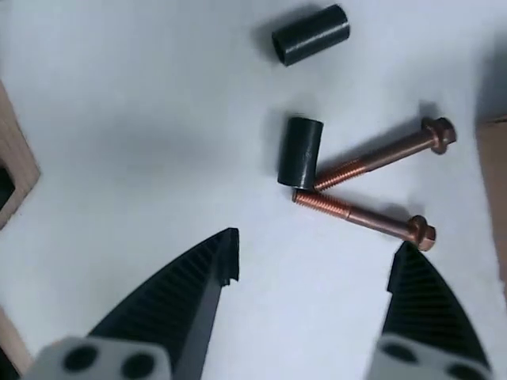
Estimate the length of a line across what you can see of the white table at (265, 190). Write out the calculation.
Physical size ≈ 23.3 cm
Opposite edges: (33, 190), (484, 190)
Size in the image = 484 - 33 = 451 px
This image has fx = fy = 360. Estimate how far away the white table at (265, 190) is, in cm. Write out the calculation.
Distance = focal length * physical size / size in the image = 360 * 23.3 / 451 = 18.6 cm
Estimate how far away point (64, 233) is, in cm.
17.8
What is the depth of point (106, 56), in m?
0.17
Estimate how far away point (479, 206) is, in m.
0.20
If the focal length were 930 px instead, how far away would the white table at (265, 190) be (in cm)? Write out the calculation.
Distance = focal length * physical size / size in the image = 930 * 23.3 / 451 = 48.0 cm
